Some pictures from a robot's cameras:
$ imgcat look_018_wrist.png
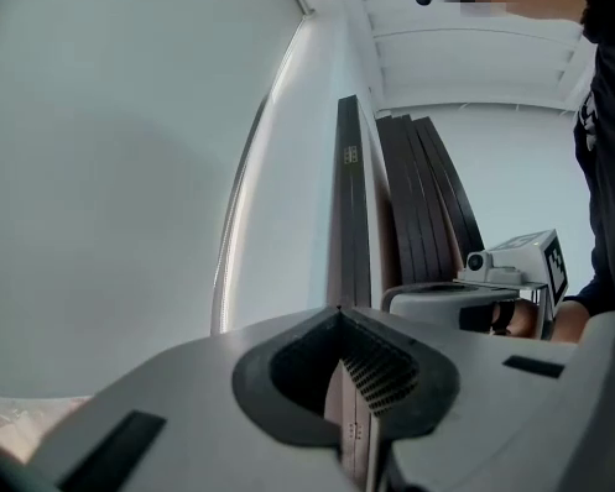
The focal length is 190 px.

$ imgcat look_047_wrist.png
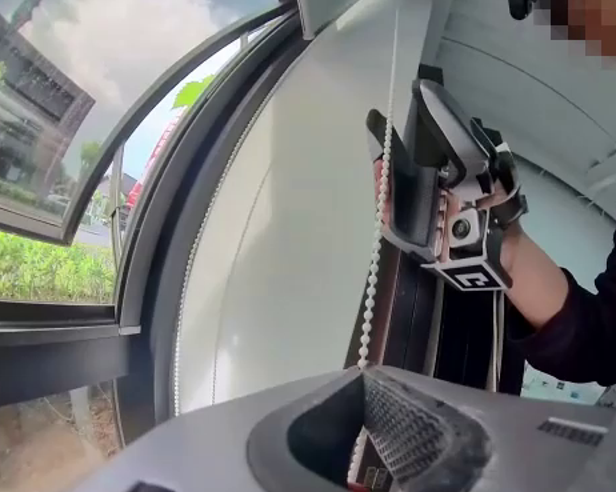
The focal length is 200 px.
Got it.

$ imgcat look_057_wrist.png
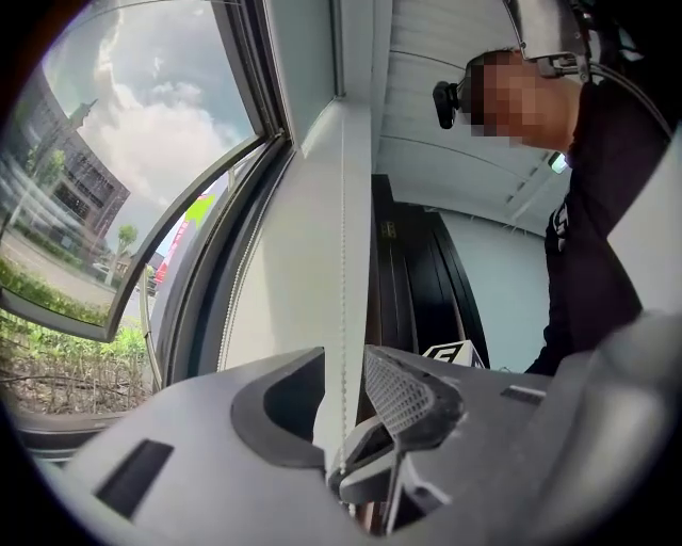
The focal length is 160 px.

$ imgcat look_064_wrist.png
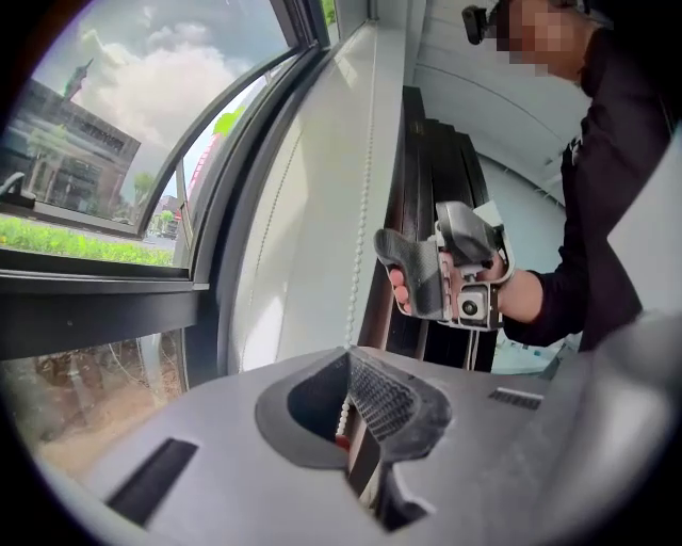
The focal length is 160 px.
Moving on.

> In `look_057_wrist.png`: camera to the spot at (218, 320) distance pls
About 23.4 cm.
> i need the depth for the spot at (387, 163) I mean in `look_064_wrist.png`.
About 25.7 cm.
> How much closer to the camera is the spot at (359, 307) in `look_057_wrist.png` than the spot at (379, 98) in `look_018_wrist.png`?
94.8 cm.
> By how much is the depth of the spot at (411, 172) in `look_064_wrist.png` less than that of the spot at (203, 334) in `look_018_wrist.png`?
12.5 cm.
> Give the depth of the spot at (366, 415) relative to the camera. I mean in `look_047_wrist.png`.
About 8.1 cm.
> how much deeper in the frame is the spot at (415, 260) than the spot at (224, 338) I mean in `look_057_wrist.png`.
About 23.7 cm.
